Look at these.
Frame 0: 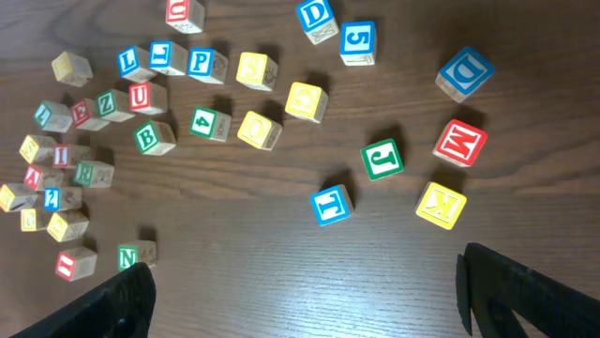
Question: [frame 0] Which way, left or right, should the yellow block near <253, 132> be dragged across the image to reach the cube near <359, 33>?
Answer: right

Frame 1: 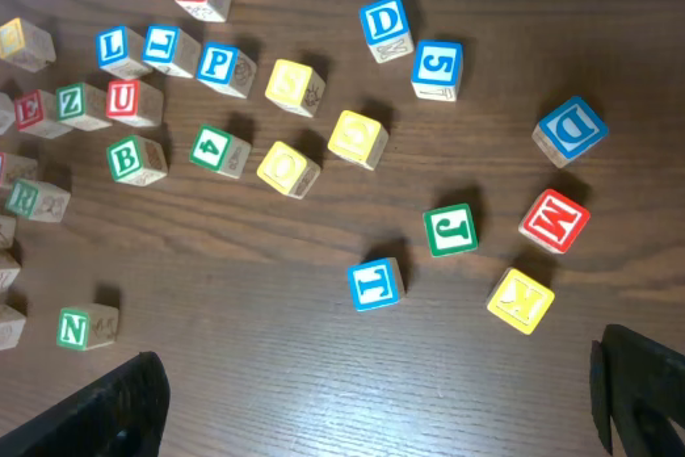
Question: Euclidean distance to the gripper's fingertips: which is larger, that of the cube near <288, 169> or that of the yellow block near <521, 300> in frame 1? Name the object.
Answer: cube

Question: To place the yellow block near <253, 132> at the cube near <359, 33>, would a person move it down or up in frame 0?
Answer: up

